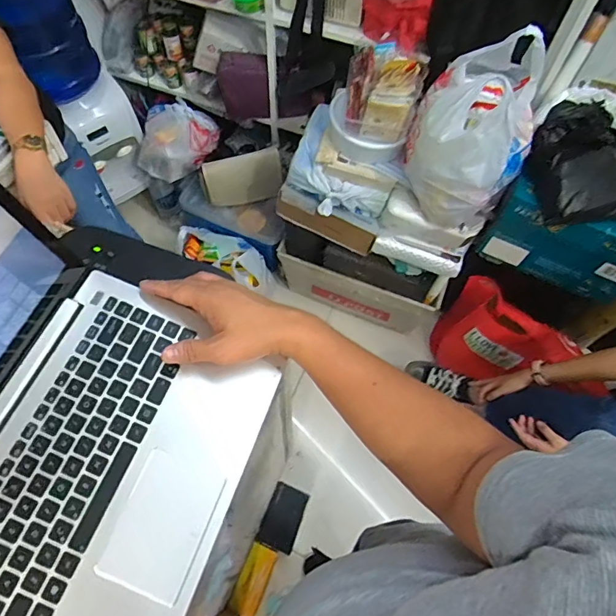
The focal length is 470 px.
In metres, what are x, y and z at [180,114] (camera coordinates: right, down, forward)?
(-0.424, -0.644, 1.476)

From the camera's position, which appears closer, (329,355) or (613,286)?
(329,355)

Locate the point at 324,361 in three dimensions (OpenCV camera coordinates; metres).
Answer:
(0.015, 0.050, 0.457)

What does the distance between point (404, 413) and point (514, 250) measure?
881 millimetres

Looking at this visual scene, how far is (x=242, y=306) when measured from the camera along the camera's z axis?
45.7 cm

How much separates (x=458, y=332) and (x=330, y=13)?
0.93 m

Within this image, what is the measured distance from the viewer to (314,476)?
4.612 feet

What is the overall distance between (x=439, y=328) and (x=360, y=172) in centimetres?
57.4

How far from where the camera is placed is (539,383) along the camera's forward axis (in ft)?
3.70

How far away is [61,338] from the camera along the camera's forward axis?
474 mm

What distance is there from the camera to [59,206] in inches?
31.16

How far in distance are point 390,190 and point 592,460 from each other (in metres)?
0.90

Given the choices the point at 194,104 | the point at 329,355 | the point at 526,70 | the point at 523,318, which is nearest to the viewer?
the point at 329,355

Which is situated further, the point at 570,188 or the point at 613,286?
the point at 613,286

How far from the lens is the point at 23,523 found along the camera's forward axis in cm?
41.0

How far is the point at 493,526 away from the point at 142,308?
372 mm

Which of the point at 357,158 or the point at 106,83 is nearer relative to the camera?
the point at 357,158

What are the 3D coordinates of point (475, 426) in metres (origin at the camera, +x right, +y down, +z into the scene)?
(0.151, 0.106, 0.445)

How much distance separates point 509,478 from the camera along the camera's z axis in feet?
1.18

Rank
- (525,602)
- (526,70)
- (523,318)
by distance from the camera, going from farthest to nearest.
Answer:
(523,318) → (526,70) → (525,602)

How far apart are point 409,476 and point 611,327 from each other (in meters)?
1.29

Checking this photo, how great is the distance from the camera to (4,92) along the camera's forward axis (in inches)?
31.47

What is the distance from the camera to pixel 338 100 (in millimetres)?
1039
